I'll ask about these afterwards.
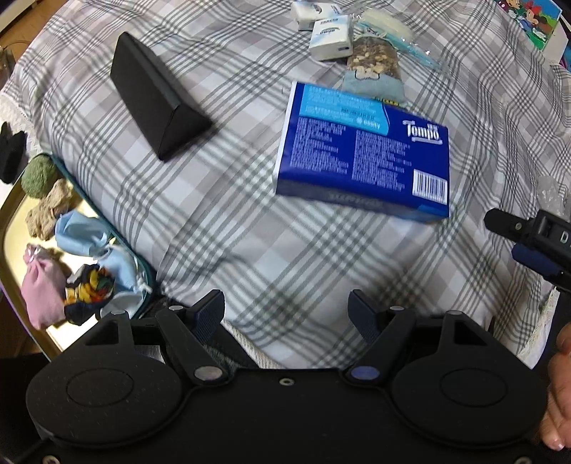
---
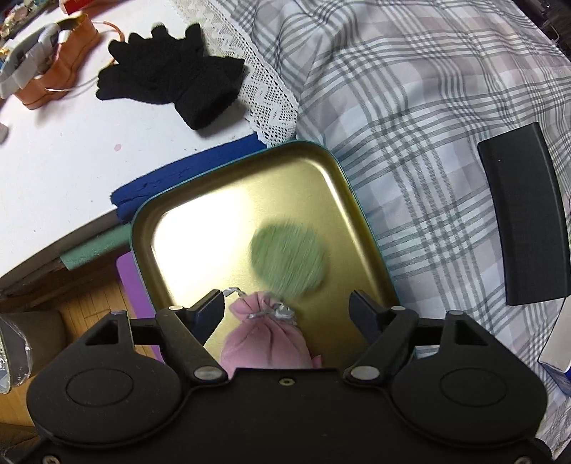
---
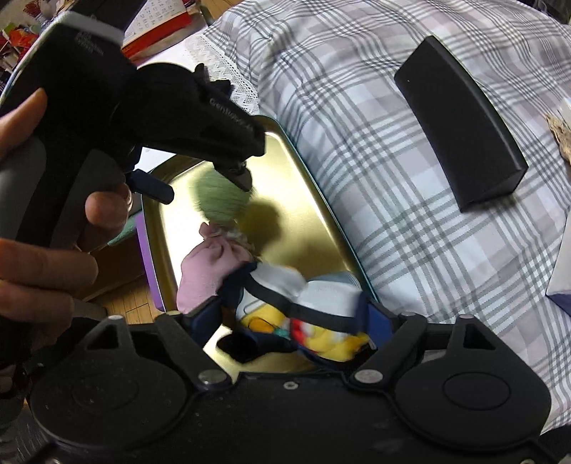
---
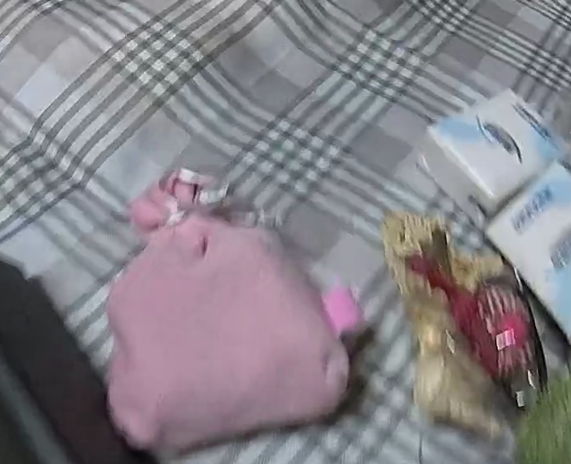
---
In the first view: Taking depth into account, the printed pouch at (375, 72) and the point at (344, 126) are 12.8 centimeters apart.
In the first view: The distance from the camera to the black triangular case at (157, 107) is 20.1 centimeters.
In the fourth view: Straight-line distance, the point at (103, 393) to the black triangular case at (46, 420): 5.3 centimeters.
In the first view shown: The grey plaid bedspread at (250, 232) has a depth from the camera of 24.2 centimeters.
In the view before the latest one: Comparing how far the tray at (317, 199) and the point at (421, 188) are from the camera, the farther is the tray at (317, 199).
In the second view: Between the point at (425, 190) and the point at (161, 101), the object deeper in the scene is the point at (161, 101).
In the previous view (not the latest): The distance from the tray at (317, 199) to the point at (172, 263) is 18.9 centimeters.
